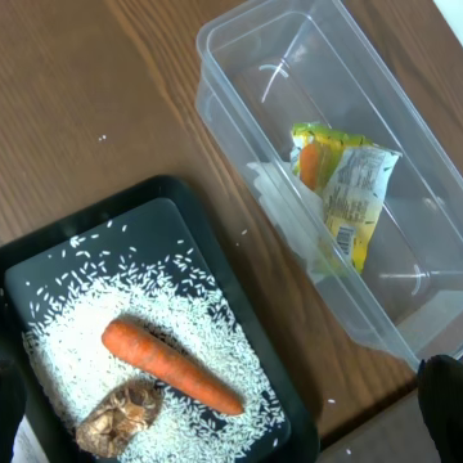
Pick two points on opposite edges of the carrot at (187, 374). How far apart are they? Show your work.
Real span ≈ 13.1 cm
Edge pixels: (106, 330), (241, 403)
Span in the image = sqrt((241 - 106)^2 + (403 - 330)^2) = 153 px
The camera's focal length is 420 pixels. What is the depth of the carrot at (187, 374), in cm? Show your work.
Distance = focal length * real span / span in the image = 420 * 13.1 / 153 = 36.0 cm
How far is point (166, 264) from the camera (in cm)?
37.5
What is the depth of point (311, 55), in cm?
39.8
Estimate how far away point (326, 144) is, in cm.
36.0
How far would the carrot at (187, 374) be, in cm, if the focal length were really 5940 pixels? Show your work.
Distance = focal length * real span / span in the image = 5940 * 13.1 / 153 = 508.6 cm
